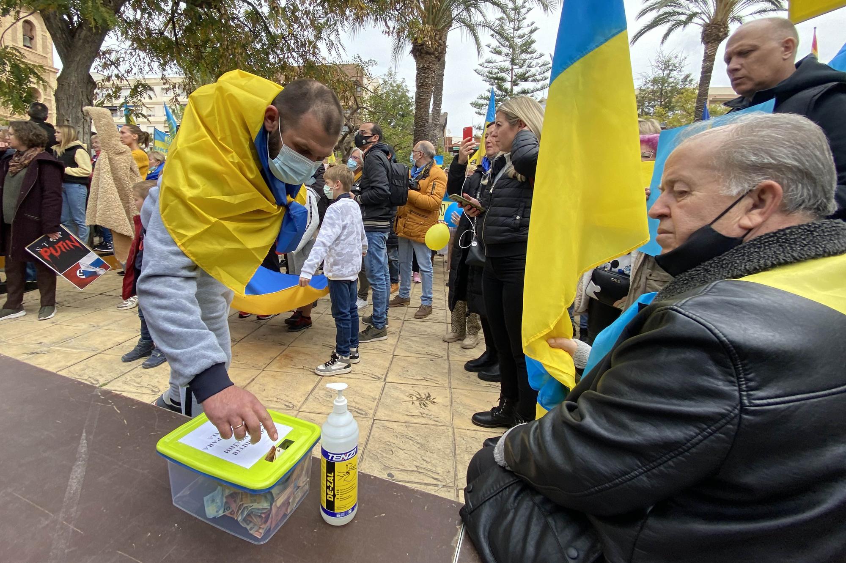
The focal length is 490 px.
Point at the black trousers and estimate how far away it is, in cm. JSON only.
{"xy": [509, 328], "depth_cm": 205.4}
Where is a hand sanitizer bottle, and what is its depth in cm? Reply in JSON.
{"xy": [338, 462], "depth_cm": 92.9}
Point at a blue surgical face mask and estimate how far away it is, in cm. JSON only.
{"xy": [292, 165], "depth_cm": 118.9}
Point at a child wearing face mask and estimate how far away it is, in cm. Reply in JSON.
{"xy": [340, 268], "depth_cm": 270.9}
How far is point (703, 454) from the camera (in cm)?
71.0
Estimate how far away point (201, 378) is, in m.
0.976
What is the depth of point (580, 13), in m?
1.141
